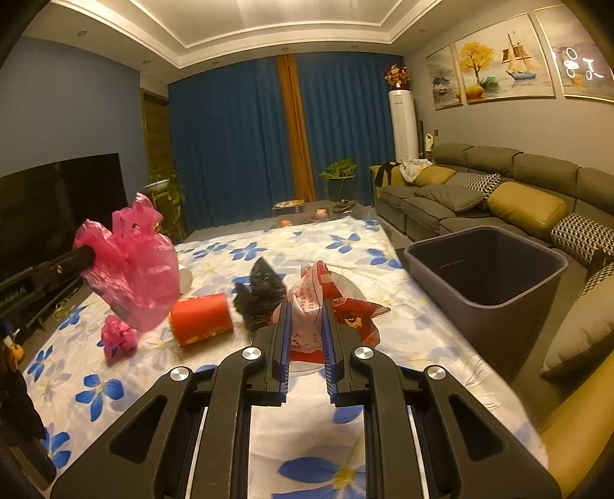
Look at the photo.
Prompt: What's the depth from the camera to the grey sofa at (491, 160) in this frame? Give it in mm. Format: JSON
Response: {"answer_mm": 1475}

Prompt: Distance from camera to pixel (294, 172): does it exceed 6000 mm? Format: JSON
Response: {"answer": false}

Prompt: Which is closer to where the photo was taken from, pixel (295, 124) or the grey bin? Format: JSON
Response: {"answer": "grey bin"}

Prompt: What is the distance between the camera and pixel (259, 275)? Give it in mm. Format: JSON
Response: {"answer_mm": 311}

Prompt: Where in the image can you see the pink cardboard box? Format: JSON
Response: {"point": null}

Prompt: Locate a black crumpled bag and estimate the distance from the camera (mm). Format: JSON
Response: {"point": [261, 292], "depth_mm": 296}

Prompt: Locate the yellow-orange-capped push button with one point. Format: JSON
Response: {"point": null}

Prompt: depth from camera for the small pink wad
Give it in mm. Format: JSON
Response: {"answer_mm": 247}

